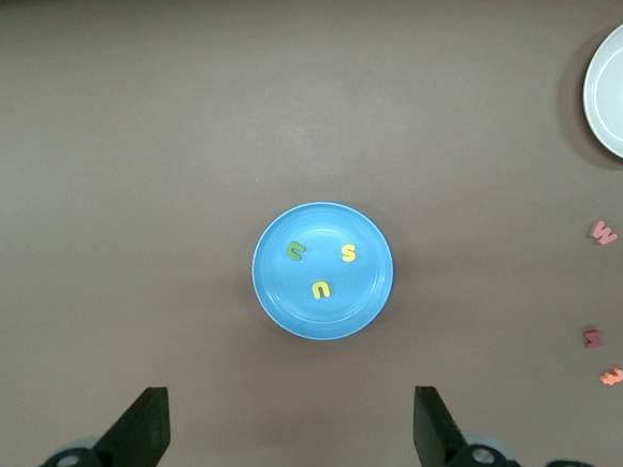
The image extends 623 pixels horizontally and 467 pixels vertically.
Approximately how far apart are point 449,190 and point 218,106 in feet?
1.14

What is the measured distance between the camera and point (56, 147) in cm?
60.4

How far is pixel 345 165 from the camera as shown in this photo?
591 millimetres

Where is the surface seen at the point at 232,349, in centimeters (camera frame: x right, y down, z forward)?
(-11.9, 17.5, 62.6)

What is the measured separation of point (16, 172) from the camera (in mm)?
610

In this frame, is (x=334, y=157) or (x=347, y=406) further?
(x=347, y=406)

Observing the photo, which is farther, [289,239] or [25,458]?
[25,458]

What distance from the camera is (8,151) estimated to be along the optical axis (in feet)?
1.99

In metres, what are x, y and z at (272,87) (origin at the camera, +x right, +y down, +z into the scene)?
(-0.054, -0.204, 0.583)

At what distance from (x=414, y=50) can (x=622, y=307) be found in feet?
1.58

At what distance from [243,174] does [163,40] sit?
21.4 centimetres

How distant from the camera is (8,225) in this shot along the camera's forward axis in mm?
619

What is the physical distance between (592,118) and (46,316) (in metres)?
0.84

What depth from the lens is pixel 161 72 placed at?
58.6 centimetres

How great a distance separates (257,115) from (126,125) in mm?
188

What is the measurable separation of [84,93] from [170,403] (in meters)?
0.47

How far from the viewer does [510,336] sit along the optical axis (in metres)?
0.61

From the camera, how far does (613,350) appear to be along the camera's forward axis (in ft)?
1.98

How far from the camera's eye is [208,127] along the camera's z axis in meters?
0.59

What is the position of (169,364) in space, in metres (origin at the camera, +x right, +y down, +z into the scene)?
(-0.216, 0.199, 0.632)

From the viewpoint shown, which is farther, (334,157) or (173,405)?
(173,405)
